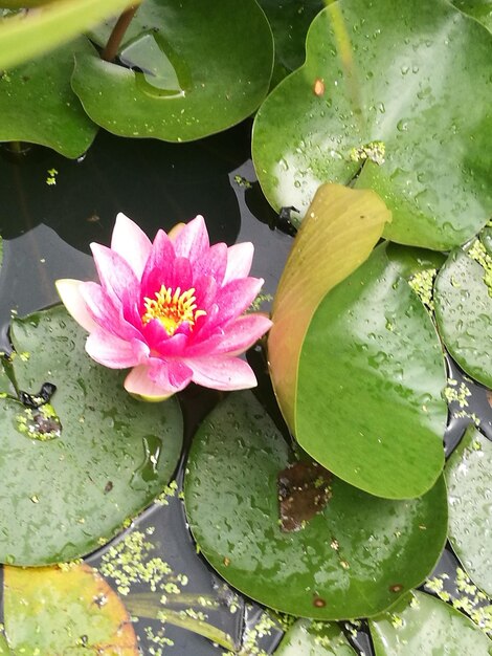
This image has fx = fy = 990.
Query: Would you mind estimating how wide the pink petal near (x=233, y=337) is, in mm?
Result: Close to 15 millimetres.
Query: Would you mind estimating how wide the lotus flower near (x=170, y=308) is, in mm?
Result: Close to 108 millimetres.
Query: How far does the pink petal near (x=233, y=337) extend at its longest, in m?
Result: I make the pink petal near (x=233, y=337) about 0.047 metres.
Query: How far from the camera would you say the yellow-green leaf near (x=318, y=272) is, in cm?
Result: The yellow-green leaf near (x=318, y=272) sits about 48.9 centimetres away.
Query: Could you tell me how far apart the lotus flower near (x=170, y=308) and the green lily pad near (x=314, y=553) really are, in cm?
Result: Just about 15.0 centimetres.
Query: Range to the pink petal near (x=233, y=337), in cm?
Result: The depth is 51.5 centimetres.
